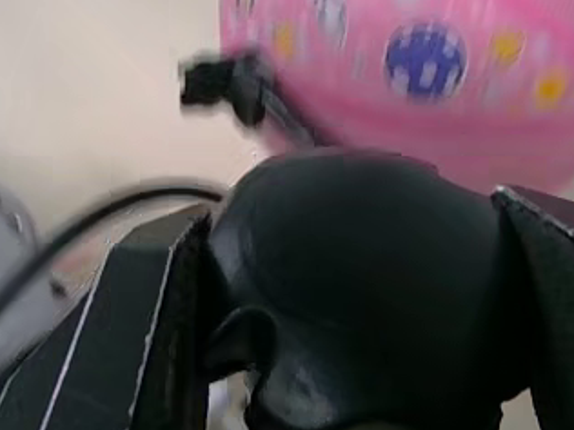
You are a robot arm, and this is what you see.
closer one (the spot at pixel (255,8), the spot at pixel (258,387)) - The spot at pixel (258,387).
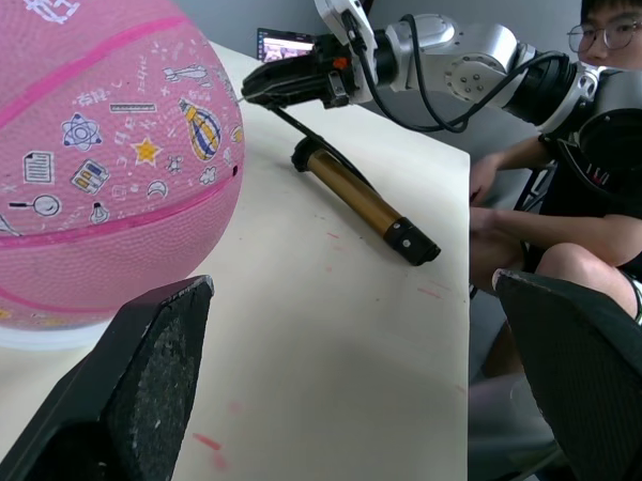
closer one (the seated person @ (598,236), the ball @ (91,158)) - The ball.
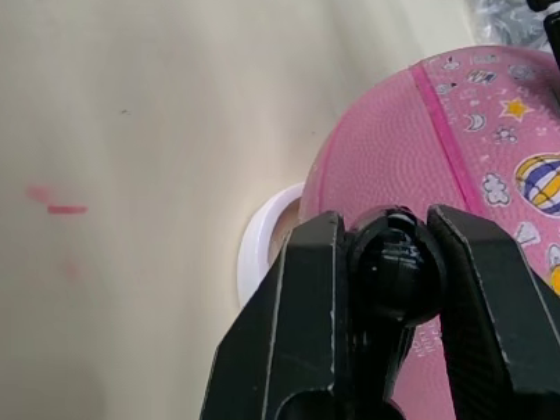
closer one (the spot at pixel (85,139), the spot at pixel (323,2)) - The spot at pixel (85,139).
